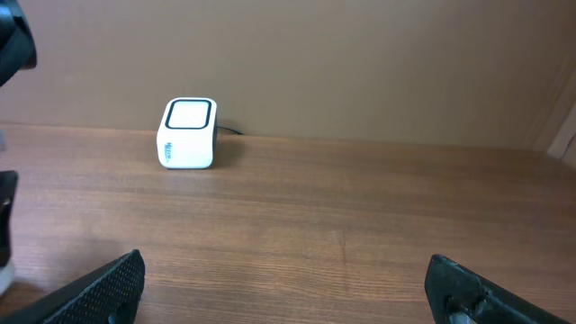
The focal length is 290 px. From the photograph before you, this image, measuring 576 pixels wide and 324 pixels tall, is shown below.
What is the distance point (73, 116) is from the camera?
63.1 centimetres

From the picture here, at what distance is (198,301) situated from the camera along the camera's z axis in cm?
27.6

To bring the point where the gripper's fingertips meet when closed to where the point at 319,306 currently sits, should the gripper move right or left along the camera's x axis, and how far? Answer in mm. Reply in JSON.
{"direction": "right", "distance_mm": 33}

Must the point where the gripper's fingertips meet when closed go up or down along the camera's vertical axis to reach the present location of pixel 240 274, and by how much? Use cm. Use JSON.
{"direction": "down", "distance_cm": 8.4}

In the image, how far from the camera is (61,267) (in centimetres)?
30.2

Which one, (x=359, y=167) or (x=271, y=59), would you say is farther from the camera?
(x=271, y=59)

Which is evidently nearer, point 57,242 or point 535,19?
point 57,242

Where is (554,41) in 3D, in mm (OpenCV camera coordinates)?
(493, -218, 530)

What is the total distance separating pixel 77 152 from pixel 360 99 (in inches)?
21.61

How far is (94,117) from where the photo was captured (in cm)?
63.0

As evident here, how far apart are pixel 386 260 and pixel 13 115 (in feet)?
2.63

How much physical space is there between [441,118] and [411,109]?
0.07 m

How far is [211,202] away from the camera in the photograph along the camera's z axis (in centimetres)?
41.6

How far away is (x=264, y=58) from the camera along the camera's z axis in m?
0.56

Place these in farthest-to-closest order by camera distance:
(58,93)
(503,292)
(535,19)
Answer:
1. (58,93)
2. (535,19)
3. (503,292)

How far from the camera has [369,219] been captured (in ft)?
1.30

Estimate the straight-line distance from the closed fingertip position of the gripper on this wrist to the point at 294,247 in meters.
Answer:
0.26

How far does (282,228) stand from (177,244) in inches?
4.98

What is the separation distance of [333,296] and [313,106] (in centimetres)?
40.1

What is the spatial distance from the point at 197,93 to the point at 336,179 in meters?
0.33

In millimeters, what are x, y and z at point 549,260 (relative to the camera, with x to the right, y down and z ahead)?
(315, 119, 345)

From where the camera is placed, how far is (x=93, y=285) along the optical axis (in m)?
0.07

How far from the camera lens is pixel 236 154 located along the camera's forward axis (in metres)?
0.55

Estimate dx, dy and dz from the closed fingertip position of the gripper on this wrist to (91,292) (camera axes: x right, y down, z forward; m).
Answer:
(-0.047, -0.003, -0.025)

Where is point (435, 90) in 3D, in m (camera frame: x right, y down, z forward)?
(0.299, -0.141, 0.580)

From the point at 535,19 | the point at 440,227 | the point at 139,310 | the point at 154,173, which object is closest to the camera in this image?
the point at 139,310

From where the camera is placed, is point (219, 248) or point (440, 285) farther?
point (219, 248)
